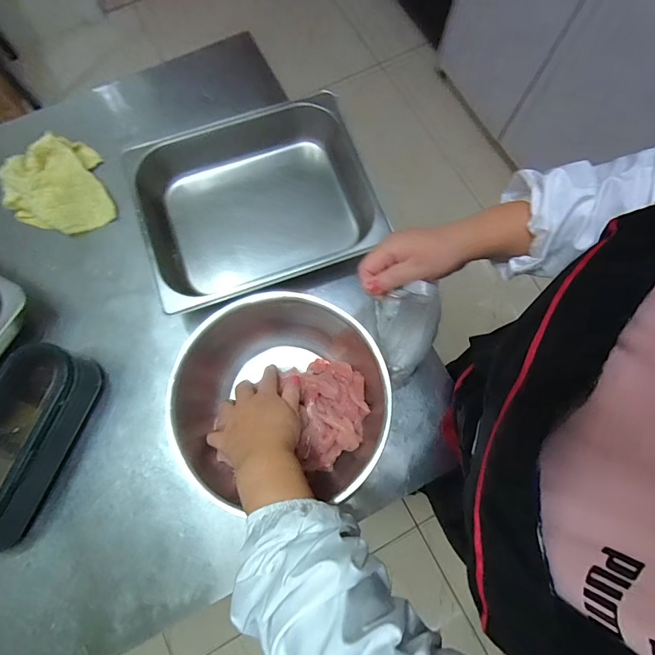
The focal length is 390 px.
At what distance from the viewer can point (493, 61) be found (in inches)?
54.82

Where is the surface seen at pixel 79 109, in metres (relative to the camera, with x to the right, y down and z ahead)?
(-0.437, -0.383, 0.684)

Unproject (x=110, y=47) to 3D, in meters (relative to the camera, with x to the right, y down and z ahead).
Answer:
(-0.964, -1.245, 1.730)

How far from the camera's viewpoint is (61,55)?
1718 millimetres

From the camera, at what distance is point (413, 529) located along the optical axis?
125.6 centimetres

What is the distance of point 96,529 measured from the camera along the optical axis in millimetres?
498

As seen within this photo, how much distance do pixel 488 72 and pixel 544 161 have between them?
0.389 m

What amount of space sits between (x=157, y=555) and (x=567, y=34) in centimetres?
152.7

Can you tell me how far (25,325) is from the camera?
0.569 m

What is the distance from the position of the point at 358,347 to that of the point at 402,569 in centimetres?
98.3

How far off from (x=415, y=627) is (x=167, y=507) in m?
0.347

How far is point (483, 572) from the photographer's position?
22.0 centimetres

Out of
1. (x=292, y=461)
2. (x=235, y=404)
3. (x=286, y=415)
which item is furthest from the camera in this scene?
(x=235, y=404)

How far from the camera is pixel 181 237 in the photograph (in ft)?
1.901

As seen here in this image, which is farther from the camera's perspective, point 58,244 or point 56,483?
point 58,244

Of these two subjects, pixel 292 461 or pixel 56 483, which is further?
pixel 56 483

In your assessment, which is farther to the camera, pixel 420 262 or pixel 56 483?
pixel 56 483

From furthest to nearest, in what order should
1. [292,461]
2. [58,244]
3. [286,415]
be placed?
[58,244] > [286,415] > [292,461]

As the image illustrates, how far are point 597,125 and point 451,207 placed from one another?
542 millimetres

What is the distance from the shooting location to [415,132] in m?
1.580

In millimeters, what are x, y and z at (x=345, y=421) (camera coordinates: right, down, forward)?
(22, 116, 477)

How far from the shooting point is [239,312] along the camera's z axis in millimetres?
488

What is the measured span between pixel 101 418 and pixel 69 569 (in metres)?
0.185
